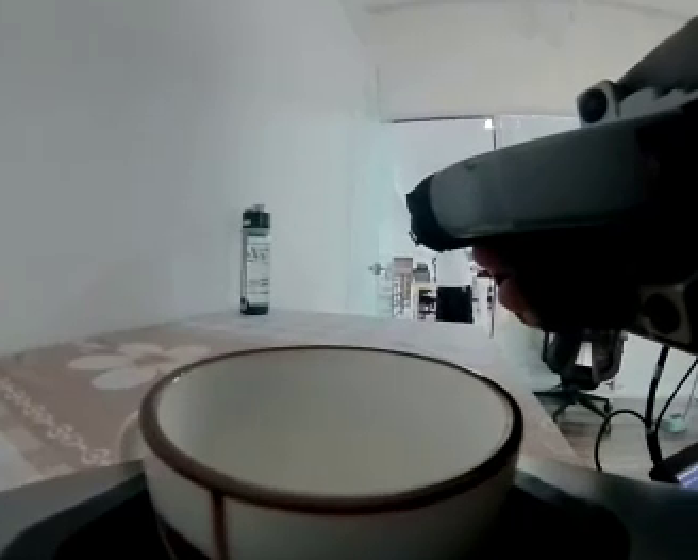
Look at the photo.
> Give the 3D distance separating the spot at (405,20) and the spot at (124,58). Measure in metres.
approx. 2.74 m
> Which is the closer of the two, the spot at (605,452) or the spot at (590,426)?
the spot at (605,452)
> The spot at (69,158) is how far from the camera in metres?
approx. 0.38 m
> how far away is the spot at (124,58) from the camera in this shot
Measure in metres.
approx. 0.45 m
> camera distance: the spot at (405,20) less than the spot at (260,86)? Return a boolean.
false
